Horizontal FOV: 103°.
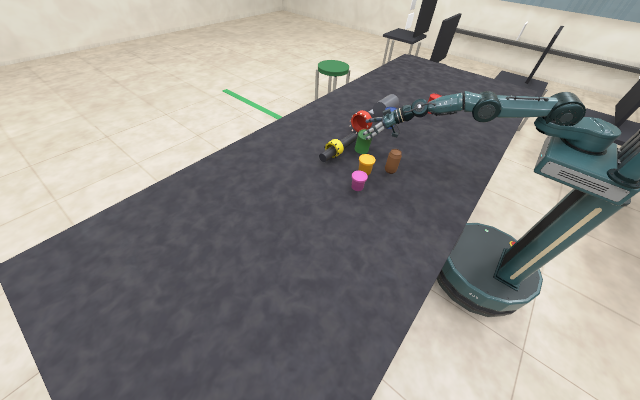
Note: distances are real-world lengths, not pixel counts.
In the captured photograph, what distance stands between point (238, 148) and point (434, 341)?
1.421 meters

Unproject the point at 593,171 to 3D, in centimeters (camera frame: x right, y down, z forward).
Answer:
(89.7, -9.3, 84.9)

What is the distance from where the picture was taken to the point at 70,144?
241.3 cm

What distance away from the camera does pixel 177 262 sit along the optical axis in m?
0.775

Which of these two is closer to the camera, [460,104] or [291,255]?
[291,255]

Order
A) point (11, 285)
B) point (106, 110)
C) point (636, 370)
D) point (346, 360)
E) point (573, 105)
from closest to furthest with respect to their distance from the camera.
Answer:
point (346, 360) → point (11, 285) → point (573, 105) → point (636, 370) → point (106, 110)

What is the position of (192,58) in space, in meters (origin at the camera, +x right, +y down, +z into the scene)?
(-1.967, -2.184, 3.993)

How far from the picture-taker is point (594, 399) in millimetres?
1252

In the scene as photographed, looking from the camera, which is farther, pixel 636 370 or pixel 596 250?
pixel 596 250

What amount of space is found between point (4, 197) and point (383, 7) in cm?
595.5

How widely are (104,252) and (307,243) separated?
2.025 ft

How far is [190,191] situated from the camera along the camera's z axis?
0.977m

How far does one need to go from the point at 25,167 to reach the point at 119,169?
30.07 inches

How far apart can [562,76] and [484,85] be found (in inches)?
137.76

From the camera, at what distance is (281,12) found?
246.11 inches

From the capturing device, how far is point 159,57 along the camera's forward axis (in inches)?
155.94

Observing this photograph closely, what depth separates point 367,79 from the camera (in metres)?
1.766

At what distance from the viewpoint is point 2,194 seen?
196.3 cm

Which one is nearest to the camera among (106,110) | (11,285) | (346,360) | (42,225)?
(346,360)

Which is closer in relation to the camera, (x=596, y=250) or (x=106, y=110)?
(x=596, y=250)

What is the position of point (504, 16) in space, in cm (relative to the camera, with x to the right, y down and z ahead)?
(283.1, -281.6, 397.2)

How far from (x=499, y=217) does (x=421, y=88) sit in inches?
46.84

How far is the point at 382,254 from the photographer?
826 mm
